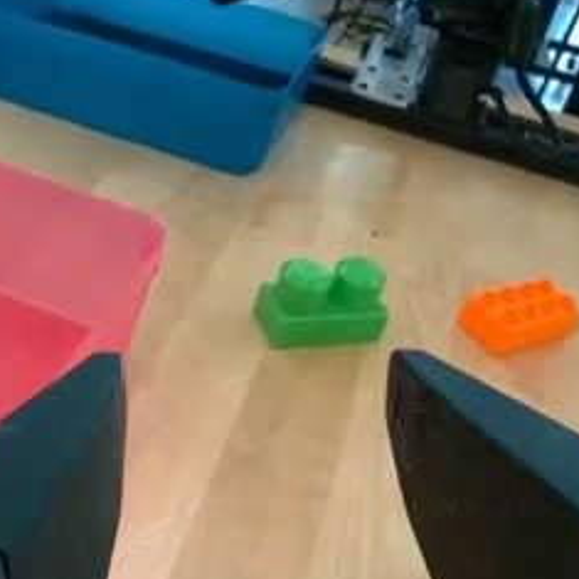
(1) What's the overall length of the orange block at column 518, row 316?
Solution: 7.0 cm
(2) Quick check: width of the small green studded brick at column 321, row 309?
Solution: 4.1 cm
(3) I'd like to know the distance between the orange block at column 518, row 316 and the small green studded brick at column 321, row 309.
Solution: 11.5 cm
(4) What does the orange block at column 518, row 316 measure across?
Solution: 3.6 cm
(5) Need to know how long the small green studded brick at column 321, row 309 is before moving on.
Solution: 6.4 cm
